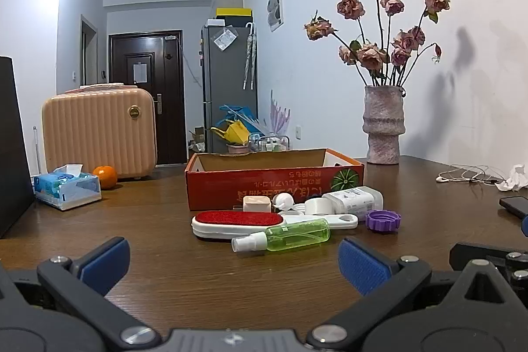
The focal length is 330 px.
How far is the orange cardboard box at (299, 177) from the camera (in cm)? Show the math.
Actual size ≈ 32.3 cm
Edge pixels: (186, 182), (362, 175)
Apparent size = √((362 − 186)² + (182 − 175)²) = 176 px
Depth = focal length × actual size / apparent size = 330 × 32.3 / 176 = 60.6 cm
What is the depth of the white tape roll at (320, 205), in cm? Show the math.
Actual size ≈ 4.2 cm
Edge pixels: (305, 206), (333, 206)
Apparent size = 333 − 305 = 28 px
Depth = focal length × actual size / apparent size = 330 × 4.2 / 28 = 49.5 cm
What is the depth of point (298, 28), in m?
2.123
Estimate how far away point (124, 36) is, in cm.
471.9
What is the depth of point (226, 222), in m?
0.438
